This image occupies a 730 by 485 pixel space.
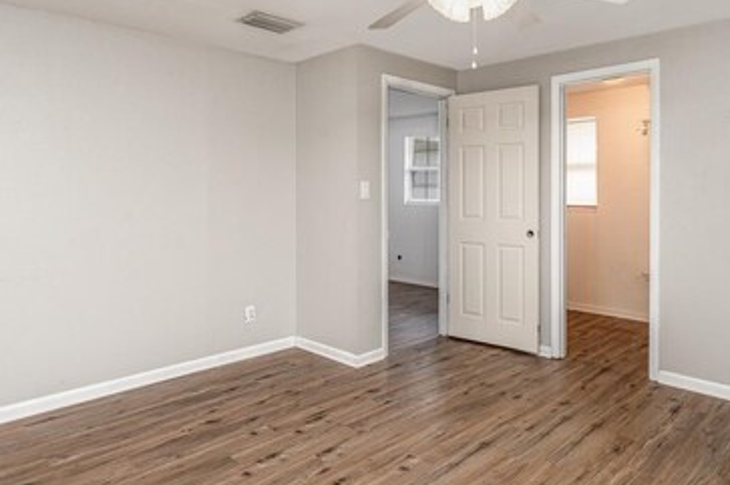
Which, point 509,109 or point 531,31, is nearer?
point 531,31

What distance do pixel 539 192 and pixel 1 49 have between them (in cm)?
379

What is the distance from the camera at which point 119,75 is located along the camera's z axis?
357 cm

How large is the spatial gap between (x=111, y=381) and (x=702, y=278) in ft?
13.0

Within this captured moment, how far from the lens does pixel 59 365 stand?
11.5ft

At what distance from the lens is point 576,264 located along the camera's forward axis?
609cm

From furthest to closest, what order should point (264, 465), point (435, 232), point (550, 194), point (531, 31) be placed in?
point (435, 232) > point (550, 194) > point (531, 31) > point (264, 465)

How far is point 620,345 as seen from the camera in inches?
189

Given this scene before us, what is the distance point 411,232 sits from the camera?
7.62m

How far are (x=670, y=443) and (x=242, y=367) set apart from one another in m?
2.82

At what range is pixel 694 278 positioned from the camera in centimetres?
370

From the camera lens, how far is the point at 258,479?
8.78 ft

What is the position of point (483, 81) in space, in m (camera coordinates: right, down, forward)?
(1.04, -1.42, 4.70)

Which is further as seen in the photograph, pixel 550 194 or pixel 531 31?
pixel 550 194

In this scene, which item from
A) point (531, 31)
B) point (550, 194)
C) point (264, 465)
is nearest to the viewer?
point (264, 465)

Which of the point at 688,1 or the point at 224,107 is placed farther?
the point at 224,107

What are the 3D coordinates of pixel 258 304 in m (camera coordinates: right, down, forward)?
(-0.85, 0.48, 4.50)

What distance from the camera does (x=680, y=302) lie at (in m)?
3.77

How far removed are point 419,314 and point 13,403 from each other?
367cm

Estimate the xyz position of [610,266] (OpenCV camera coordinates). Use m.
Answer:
(2.58, 0.23, 5.80)

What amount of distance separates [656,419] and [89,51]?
4127 millimetres

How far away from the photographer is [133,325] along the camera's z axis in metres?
3.81

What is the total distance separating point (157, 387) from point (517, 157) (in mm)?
3189
